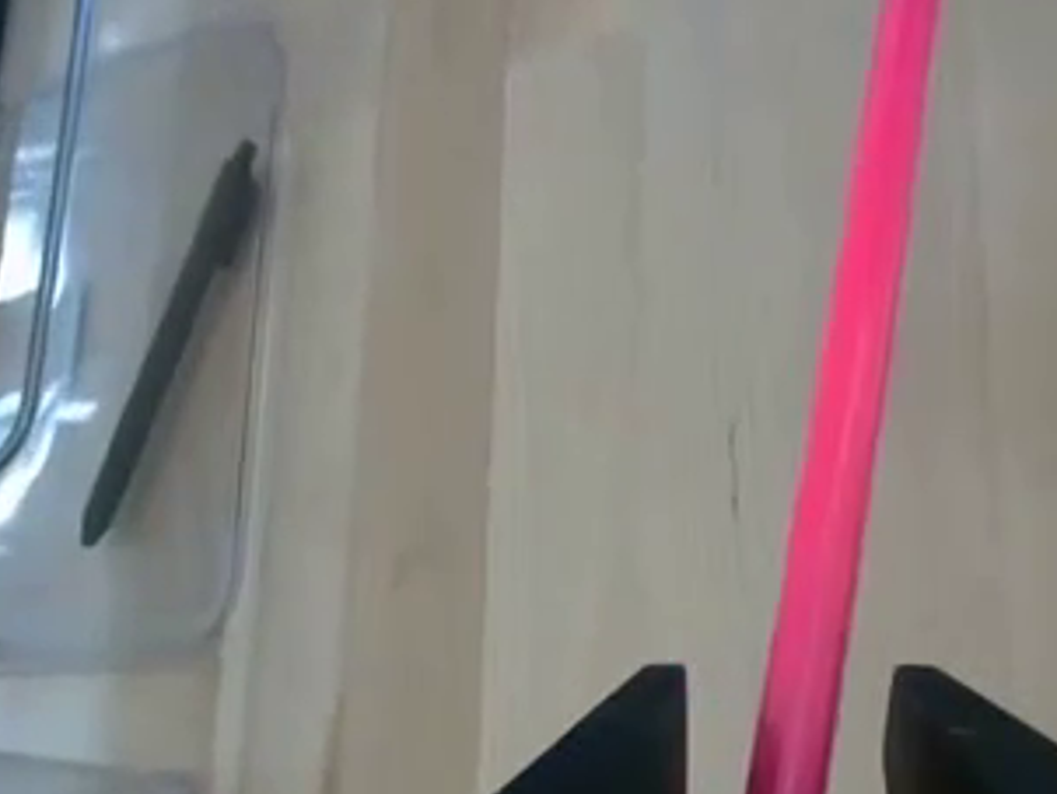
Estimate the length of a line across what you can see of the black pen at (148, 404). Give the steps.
True span ≈ 14.7 cm
Endpoints: (89, 547), (254, 150)
Apparent span = √((254 − 89)² + (547 − 150)²) = 430 px
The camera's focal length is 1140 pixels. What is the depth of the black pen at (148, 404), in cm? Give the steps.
Distance = focal length × true span / apparent span = 1140 × 14.7 / 430 = 39.0 cm
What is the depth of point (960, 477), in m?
0.276
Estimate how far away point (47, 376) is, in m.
0.411
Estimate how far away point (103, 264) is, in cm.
41.2
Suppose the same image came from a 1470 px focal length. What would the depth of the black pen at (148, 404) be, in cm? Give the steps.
Distance = focal length × true span / apparent span = 1470 × 14.7 / 430 = 50.3 cm
